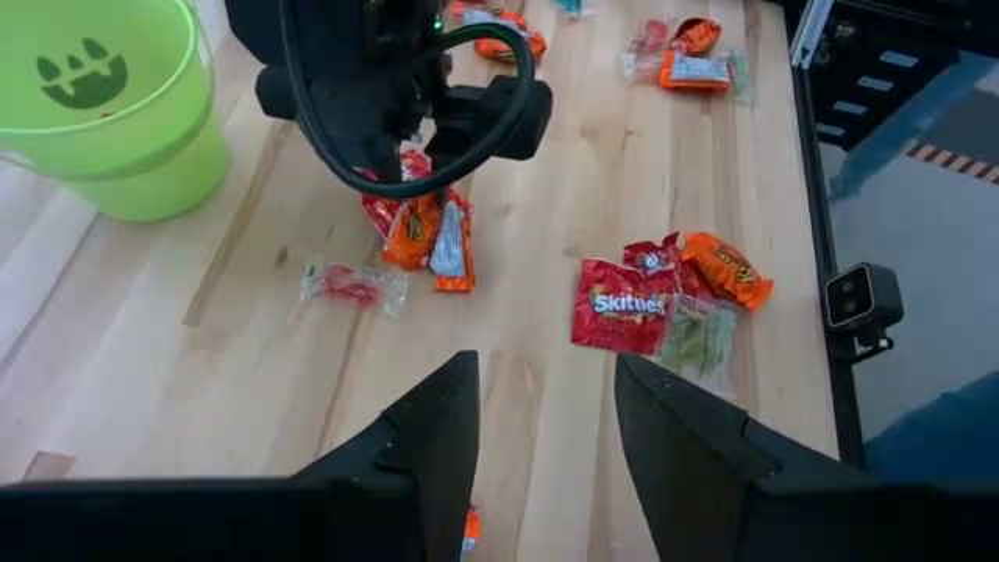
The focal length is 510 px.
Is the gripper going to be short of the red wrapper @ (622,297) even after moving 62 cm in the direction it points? no
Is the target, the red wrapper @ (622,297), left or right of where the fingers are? right
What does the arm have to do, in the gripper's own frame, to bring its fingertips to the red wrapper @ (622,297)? right: 8.1 cm, then down: 8.8 cm, then forward: 27.2 cm
